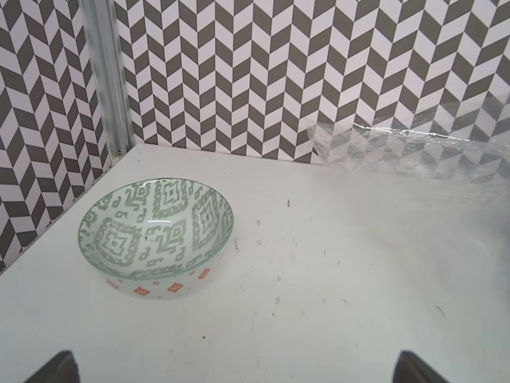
Still short of the green patterned bowl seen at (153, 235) after the jaws advance 10 centimeters straight ahead? Write 1 for yes and 0 for no.
1
is the green patterned bowl more right than the gripper fingers
Write 1 for yes and 0 for no.
0
